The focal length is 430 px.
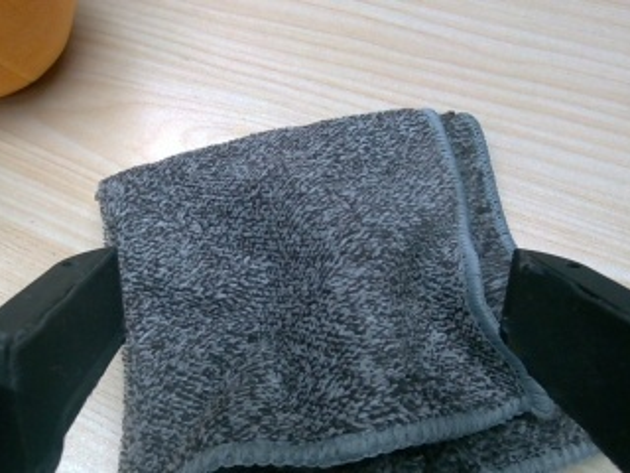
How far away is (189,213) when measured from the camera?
0.472 ft

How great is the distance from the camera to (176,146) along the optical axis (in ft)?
0.614

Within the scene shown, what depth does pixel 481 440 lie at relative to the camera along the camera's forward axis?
10.3 cm

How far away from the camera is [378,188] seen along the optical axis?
5.51 inches

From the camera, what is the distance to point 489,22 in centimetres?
22.7

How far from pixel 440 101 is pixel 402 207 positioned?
3.64 inches

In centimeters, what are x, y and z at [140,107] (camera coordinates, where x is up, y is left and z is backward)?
(6.1, 8.3, -19.6)

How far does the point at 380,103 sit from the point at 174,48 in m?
0.109

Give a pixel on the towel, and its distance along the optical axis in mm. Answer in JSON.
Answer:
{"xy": [302, 296], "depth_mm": 114}

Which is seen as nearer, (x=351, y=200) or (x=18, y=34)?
(x=351, y=200)

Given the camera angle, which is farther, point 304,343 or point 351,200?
point 351,200

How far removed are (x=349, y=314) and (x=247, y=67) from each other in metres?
0.153

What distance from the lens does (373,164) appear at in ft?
0.489

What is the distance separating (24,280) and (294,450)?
0.430 feet

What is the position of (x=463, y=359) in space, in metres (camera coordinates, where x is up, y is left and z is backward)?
(-0.030, -0.036, -0.107)

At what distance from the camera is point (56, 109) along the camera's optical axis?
19.4 centimetres

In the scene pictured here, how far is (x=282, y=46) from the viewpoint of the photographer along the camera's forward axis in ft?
0.709

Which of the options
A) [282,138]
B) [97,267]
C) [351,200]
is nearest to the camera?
[97,267]
